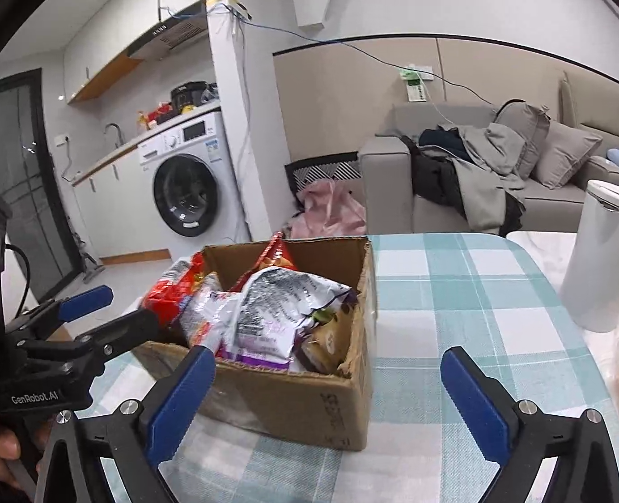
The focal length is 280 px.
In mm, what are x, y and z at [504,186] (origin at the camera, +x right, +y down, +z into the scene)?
(842, -305, 958)

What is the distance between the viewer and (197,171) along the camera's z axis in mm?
1711

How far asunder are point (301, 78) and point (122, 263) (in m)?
2.643

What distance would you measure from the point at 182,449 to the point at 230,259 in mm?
232

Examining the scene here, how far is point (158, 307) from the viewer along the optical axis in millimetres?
206

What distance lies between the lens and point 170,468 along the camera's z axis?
0.177 m

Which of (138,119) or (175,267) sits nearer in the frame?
(175,267)

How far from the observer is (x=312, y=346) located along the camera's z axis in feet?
0.610

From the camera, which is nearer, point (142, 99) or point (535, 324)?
point (535, 324)

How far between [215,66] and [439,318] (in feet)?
6.311

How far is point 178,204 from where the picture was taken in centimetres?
195.5

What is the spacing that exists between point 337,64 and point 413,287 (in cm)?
244.6

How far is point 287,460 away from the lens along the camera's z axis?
184mm

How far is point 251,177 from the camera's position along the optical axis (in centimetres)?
185.0

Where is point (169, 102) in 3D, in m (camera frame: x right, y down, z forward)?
(-1.346, -1.436, 2.095)

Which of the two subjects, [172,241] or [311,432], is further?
[172,241]

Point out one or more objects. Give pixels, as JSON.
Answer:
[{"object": "white cylindrical canister", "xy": [602, 254]}]

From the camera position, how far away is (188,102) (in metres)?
1.948
